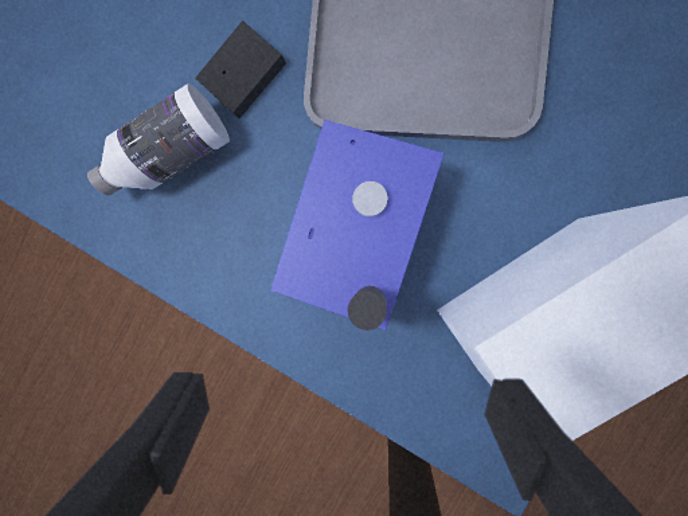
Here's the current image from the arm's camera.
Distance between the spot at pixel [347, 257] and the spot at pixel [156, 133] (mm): 219
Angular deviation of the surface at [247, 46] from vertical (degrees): 90
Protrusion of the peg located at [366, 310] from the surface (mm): 54
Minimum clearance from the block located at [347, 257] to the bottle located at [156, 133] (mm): 103
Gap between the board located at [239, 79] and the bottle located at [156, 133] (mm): 8
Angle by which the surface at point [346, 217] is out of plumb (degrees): 90
